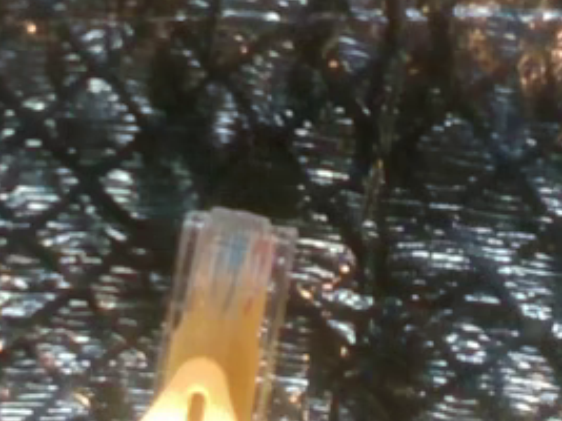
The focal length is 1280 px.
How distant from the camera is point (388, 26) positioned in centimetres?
12.9

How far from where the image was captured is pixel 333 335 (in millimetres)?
142

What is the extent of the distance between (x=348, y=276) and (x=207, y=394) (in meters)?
0.022

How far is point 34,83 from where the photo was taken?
12.6 centimetres

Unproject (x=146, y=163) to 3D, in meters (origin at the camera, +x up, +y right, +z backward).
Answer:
(0.005, -0.014, -0.131)

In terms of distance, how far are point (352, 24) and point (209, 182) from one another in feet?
0.071

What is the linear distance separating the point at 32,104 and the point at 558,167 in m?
0.055

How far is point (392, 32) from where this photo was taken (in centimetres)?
12.9

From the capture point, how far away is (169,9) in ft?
0.411

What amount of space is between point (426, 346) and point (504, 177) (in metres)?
0.021

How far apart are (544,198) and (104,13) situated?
1.97 inches

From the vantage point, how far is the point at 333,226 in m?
0.137

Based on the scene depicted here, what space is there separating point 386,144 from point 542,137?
16mm

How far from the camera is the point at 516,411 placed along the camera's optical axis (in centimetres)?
14.8

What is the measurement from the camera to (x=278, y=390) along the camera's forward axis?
0.144 m

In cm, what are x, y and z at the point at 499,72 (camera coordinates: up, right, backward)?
(1.4, 2.2, -13.2)

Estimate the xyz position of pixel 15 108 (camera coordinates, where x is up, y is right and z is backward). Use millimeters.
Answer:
(10, -27, -127)

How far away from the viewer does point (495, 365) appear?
0.145 metres
